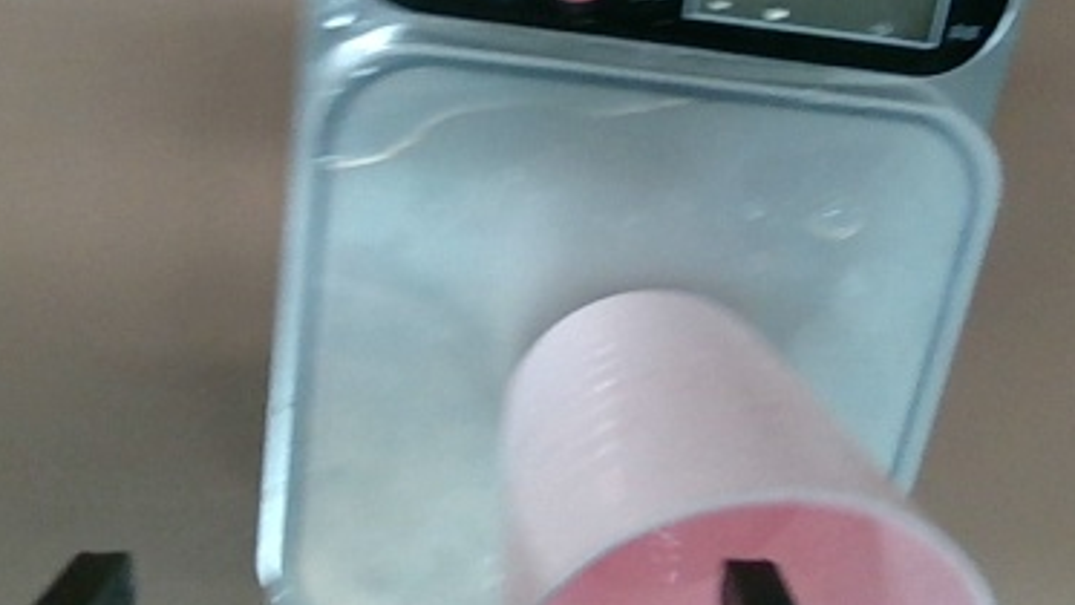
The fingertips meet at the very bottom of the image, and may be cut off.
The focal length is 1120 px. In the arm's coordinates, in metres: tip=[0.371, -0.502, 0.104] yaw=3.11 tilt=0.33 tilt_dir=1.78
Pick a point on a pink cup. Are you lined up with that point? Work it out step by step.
Pink cup: at (667, 447)
Going straight down, the gripper lands at: (417, 316)
Gap right in the image ≈ 0.039 m
Gap up in the image ≈ 0.009 m, after correcting for the viewing angle (in raw pixels, the point is below the landing spot)
Image right, in the arm's axes = (cos(yaw), sin(yaw)) = (cos(3.11), sin(3.11)) = (-1.000, 0.032)
Image up, in the arm's axes = (-sin(yaw), cos(yaw)) = (-0.032, -1.000)
Move = gap right · image right + gap up · image up = 0.039 · (-1.000, 0.032) + 0.009 · (-0.032, -1.000) = (-0.039, -0.008) m
New position = tip + move = (0.371, -0.502) + (-0.039, -0.008) = (0.332, -0.510) m
Distance to move = √((-0.039)² + (-0.008)²) = 0.040 m
Lined up (within 0.02 m)? 0.040 ≥ 0.02, so no
